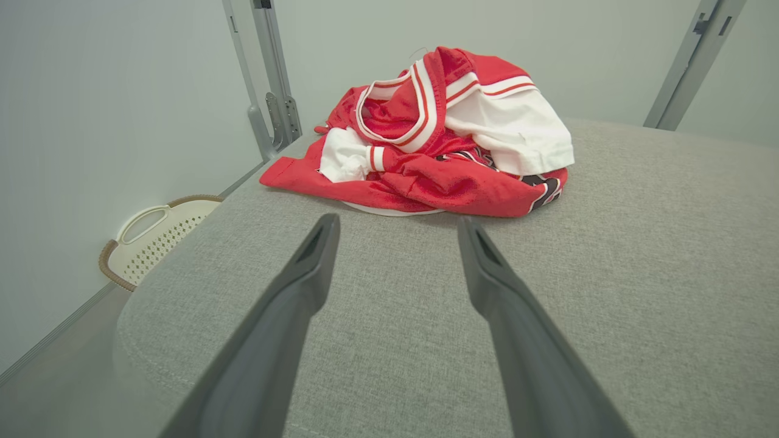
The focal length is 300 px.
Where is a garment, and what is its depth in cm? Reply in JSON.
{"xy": [444, 140], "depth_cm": 26.4}
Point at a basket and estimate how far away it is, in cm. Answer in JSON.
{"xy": [155, 233], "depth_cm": 58.0}
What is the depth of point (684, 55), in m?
0.565
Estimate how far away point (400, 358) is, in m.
0.177
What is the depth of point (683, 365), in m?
0.164
